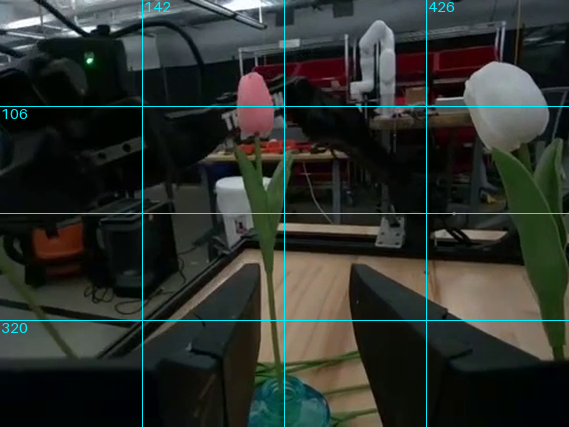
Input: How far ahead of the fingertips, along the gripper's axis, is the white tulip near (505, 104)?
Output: 93 mm.
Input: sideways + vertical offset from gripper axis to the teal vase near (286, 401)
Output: Left by 3 mm; down by 181 mm.
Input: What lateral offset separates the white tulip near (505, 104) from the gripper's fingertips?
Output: Right by 99 mm.
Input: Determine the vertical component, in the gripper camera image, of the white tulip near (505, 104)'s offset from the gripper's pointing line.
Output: Up by 44 mm.
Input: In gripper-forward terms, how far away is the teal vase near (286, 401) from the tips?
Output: 134 mm.
